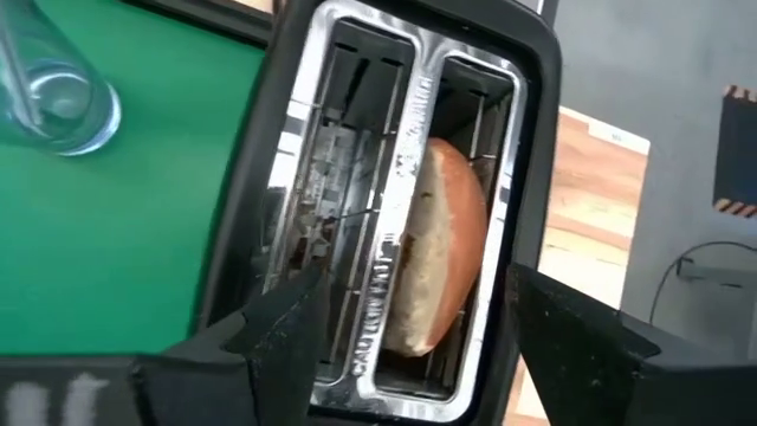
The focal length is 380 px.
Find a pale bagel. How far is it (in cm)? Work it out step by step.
Position in the image: (446, 241)
Edge pixels: (420, 355), (463, 156)
Apparent size = √((463 − 420)² + (355 − 156)²) = 204 px
Actual size ≈ 8.1 cm
Distance from the camera = focal length × actual size / apparent size = 380 × 8.1 / 204 = 15.1 cm
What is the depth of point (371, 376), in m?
0.141
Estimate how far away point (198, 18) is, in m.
0.275
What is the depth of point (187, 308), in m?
0.271
